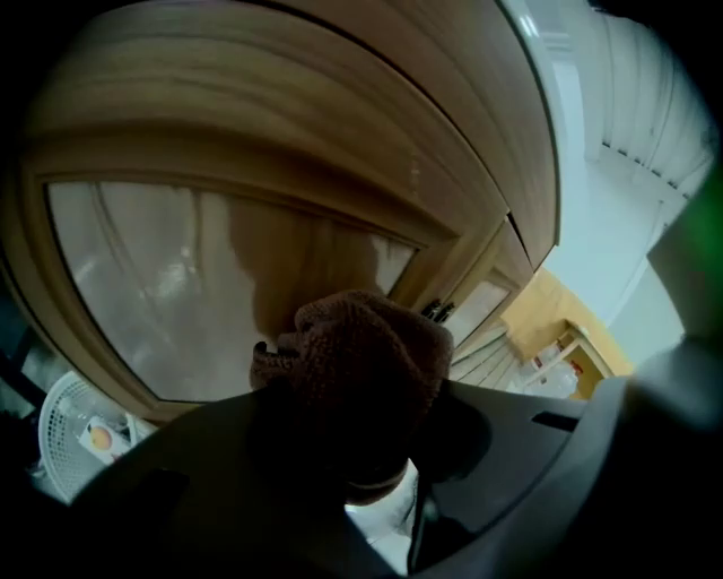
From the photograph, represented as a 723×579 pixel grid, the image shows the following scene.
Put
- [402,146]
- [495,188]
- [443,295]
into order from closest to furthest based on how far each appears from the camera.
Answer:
[402,146] → [495,188] → [443,295]

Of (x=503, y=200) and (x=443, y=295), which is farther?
(x=443, y=295)

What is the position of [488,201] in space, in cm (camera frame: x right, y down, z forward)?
(6.8, -4.8, 7.5)

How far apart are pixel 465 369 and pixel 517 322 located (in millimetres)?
1429

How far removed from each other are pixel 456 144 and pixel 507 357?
6.217ft

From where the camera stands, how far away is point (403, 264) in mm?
91

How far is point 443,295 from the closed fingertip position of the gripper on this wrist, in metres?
0.077

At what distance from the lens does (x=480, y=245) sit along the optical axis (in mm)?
99

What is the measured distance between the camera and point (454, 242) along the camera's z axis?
8.6 cm

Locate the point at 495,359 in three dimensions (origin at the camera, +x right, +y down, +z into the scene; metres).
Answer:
(1.047, 0.554, 1.109)

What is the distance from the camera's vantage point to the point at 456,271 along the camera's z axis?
4.17 inches

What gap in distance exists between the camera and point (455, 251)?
0.298 feet

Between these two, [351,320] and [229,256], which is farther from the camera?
[351,320]

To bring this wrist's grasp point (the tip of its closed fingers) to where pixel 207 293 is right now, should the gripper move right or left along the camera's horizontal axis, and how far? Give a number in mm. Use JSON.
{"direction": "left", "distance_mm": 65}

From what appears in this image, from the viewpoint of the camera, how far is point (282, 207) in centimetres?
4.6

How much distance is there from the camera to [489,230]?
9.2cm

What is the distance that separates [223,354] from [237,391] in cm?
7.5

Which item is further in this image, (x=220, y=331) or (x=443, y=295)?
(x=443, y=295)

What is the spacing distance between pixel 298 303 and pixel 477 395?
0.105m

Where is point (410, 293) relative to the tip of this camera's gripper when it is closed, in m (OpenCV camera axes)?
(0.024, -0.051, 0.005)

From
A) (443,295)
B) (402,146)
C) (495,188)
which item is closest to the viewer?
(402,146)

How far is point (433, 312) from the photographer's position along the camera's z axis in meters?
0.133

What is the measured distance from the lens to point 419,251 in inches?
3.21

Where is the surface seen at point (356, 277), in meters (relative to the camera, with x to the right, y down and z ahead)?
(-0.004, -0.007, 0.097)

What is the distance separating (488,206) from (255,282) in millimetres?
128

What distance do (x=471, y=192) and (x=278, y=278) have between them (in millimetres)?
103
